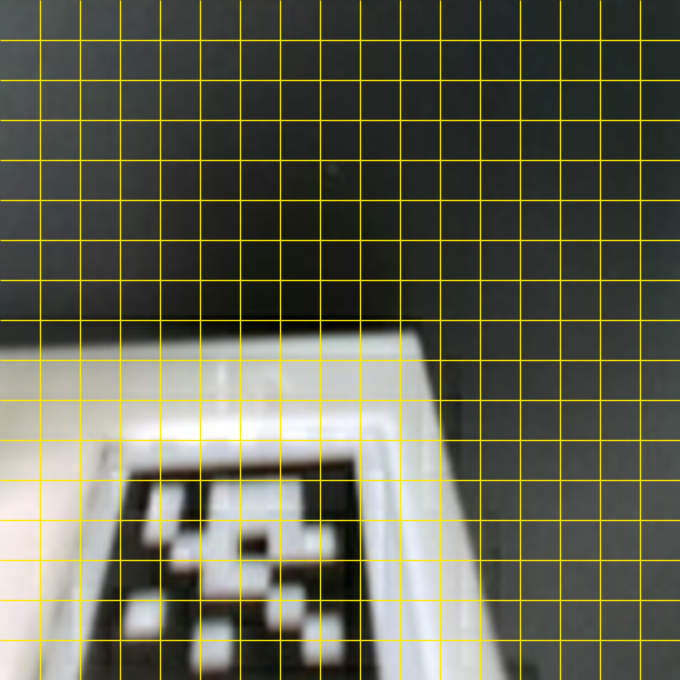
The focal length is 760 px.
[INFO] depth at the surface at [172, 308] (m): 0.102
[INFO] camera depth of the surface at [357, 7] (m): 0.096
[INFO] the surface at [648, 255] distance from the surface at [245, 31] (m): 0.056
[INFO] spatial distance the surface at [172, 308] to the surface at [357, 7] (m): 0.033
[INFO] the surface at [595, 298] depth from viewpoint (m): 0.105
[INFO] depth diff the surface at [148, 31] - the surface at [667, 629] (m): -0.021
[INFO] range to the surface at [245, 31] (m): 0.095
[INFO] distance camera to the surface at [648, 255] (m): 0.104
